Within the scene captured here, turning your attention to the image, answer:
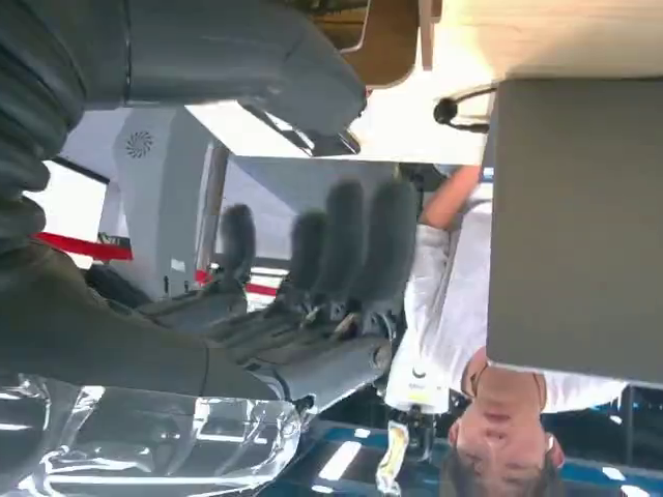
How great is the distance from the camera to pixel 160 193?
1334 millimetres

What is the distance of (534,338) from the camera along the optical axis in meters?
0.267

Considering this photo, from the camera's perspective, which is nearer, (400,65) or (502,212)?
(400,65)

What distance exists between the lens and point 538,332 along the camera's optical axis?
269 millimetres

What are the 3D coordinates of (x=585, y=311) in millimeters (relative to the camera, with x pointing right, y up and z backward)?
(158, -39, -270)

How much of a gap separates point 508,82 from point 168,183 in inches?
46.80

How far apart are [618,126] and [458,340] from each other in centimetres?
58.9

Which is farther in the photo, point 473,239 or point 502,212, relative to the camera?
point 473,239

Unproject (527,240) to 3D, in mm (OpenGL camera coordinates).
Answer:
(134, 5, -300)

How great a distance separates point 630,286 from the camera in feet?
0.895

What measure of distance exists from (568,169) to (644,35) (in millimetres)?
105

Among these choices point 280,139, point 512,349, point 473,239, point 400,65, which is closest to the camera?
point 400,65

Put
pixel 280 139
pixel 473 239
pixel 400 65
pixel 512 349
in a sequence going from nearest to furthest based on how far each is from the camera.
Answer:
pixel 400 65, pixel 512 349, pixel 280 139, pixel 473 239

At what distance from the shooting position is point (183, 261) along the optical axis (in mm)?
1436

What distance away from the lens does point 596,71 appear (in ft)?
1.155

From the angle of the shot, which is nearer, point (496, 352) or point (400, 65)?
point (400, 65)

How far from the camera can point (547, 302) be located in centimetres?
27.7

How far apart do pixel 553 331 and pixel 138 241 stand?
128.2 centimetres

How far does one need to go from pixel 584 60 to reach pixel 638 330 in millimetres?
214

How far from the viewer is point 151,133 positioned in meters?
1.372

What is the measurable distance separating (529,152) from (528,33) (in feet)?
0.279

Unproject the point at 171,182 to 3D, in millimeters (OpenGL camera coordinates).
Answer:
(-486, 201, -1388)

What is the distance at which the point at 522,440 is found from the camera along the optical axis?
26.48 inches
